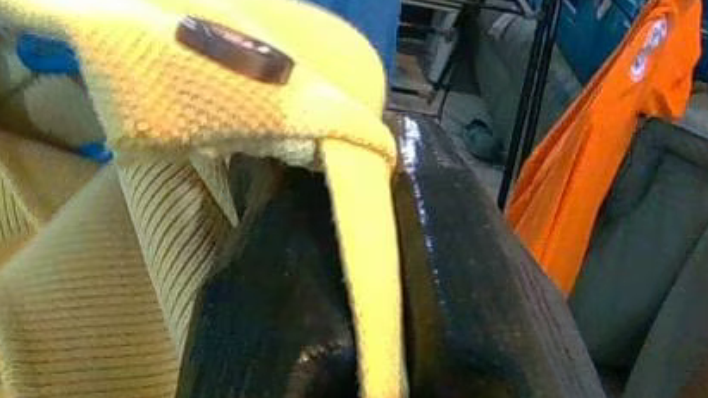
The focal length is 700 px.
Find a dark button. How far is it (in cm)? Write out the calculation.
Location: (233, 50)
Opposite edges: (178, 26), (291, 75)
Apparent size = √((291 - 178)² + (75 - 26)²) = 123 px
Real size ≈ 1.1 cm
Depth = focal length · real size / apparent size = 700 · 1.1 / 123 = 6.3 cm
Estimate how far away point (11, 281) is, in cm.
9.2
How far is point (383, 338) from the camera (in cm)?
5.9
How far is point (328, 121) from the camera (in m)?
0.066
